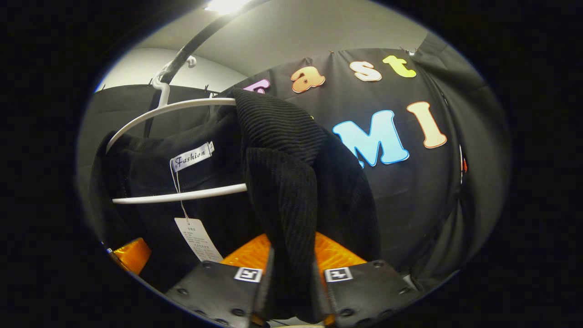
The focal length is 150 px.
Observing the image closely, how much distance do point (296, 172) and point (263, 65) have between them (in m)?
2.780

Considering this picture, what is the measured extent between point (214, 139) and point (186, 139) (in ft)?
0.132

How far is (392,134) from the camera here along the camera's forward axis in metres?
0.602

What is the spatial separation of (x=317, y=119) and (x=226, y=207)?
0.782 m

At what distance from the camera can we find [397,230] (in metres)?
0.560

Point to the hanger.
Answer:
(164, 97)

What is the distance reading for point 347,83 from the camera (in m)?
0.707

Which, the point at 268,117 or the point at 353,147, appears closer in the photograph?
the point at 268,117

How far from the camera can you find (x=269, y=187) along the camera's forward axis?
0.092 meters

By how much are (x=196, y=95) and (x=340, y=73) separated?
4.089 ft

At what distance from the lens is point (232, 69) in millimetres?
1910

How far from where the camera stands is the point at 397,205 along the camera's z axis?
1.909ft

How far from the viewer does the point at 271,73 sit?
0.925 meters

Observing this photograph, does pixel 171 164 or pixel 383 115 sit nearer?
pixel 171 164

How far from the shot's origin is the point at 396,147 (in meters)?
0.596

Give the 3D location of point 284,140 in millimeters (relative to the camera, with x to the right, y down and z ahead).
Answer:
(-6, -20, 96)

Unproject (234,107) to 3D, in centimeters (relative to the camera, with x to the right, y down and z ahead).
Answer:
(-5.5, -6.5, 12.0)

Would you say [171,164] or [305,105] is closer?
[171,164]
